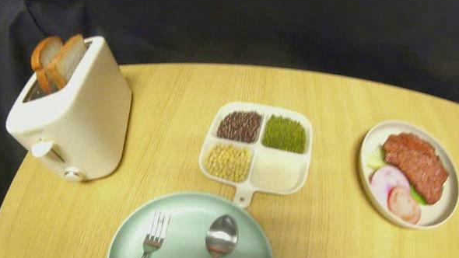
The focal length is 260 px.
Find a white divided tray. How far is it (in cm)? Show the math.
Pixel: (267, 155)
Edge pixels: (202, 148), (309, 164)
Apparent span = √((309 − 202)² + (164 − 148)²) = 108 px
Physical span ≈ 17.0 cm
Depth = focal length × physical span ÷ apparent span = 260 × 17.0 ÷ 108 = 40.9 cm
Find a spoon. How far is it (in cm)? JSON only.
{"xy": [222, 235], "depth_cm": 32.2}
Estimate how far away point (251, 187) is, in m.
0.35
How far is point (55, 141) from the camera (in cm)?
27.9
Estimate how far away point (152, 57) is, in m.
0.72
